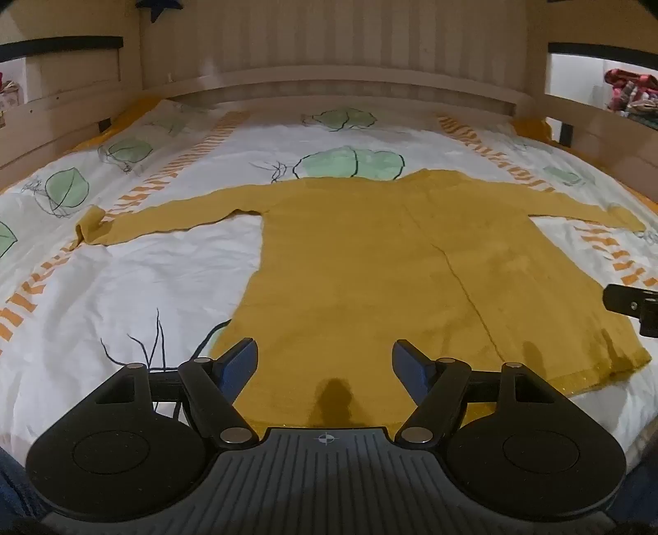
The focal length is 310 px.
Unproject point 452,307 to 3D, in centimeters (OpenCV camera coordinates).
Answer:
(11.0, 2.6, 24.8)

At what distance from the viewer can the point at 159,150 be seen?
0.76 meters

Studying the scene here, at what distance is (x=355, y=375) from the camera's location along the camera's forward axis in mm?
201

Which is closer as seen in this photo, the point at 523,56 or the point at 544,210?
the point at 544,210

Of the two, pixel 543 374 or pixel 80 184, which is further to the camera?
pixel 80 184

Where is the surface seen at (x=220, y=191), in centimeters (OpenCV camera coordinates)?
(-17.8, -14.5, 48.9)

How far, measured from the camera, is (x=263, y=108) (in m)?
1.14

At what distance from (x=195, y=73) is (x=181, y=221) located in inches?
45.06

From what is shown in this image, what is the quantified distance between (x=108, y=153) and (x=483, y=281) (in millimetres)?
905

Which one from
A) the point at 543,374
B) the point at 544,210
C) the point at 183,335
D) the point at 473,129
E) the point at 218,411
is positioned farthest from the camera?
the point at 473,129

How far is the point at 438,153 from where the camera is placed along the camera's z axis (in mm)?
699

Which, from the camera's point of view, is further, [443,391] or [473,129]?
[473,129]

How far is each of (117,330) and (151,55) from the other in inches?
57.46

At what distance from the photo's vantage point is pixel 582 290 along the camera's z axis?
0.25 m

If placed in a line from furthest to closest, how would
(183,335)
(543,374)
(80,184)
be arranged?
1. (80,184)
2. (183,335)
3. (543,374)

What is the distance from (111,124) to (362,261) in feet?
3.95

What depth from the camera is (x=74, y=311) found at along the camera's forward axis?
23.6cm

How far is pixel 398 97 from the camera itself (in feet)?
3.84

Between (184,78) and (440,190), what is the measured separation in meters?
1.29

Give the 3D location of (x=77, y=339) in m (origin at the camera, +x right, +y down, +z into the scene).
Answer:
(-0.227, 0.057, 0.209)

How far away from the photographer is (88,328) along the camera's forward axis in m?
0.22

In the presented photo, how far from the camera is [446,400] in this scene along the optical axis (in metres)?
0.07

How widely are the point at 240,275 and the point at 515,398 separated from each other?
0.887 ft
